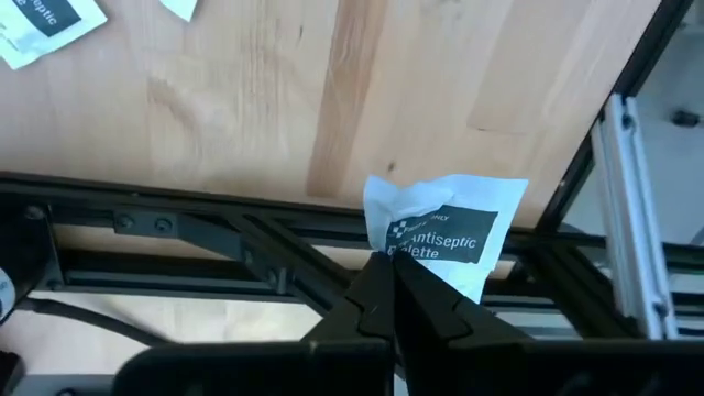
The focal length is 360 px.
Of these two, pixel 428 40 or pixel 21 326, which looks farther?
pixel 21 326

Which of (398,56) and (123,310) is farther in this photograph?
(123,310)

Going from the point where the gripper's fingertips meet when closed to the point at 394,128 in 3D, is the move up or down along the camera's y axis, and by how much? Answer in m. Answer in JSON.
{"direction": "up", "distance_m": 0.065}

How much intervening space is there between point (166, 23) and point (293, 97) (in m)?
0.070

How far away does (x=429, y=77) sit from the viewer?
0.206 metres

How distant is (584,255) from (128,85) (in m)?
0.314

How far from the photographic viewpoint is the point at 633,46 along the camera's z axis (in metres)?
0.213

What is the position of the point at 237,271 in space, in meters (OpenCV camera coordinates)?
(-0.083, 0.049, 0.251)

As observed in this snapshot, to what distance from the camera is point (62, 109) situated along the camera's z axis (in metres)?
0.187

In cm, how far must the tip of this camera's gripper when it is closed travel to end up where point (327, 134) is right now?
12.5

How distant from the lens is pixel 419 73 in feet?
0.670

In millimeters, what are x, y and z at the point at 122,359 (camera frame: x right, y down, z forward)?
(-196, 132, 297)

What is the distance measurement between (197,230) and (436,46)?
17.1 cm

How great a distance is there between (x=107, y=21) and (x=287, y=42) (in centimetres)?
8.6

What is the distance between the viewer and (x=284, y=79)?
0.196 m

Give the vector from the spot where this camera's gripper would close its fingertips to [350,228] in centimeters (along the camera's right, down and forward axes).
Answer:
(-1.3, -0.2, 12.7)

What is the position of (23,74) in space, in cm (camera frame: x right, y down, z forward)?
(-16.6, -6.4, 17.7)

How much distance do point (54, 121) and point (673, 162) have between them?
415 mm

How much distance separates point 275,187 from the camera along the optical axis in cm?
23.0

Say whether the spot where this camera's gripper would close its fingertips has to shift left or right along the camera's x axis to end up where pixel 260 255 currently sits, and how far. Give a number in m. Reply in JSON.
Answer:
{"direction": "left", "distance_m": 0.061}

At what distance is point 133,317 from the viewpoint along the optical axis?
27.2 centimetres

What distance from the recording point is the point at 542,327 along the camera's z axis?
315 millimetres

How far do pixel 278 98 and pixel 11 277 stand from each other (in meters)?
0.162

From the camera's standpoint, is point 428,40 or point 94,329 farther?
point 94,329

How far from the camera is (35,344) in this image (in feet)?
0.900
